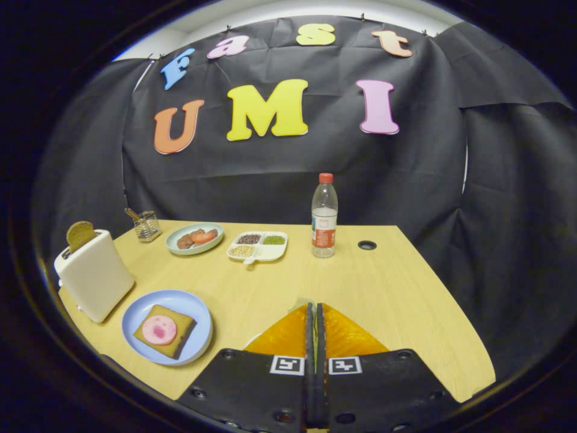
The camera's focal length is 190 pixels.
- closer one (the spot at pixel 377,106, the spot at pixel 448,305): the spot at pixel 448,305
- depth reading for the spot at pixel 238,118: 716 millimetres
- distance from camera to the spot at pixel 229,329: 264 millimetres
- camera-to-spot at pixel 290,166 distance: 754 millimetres
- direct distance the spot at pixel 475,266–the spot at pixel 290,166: 954 millimetres
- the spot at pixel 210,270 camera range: 443 millimetres
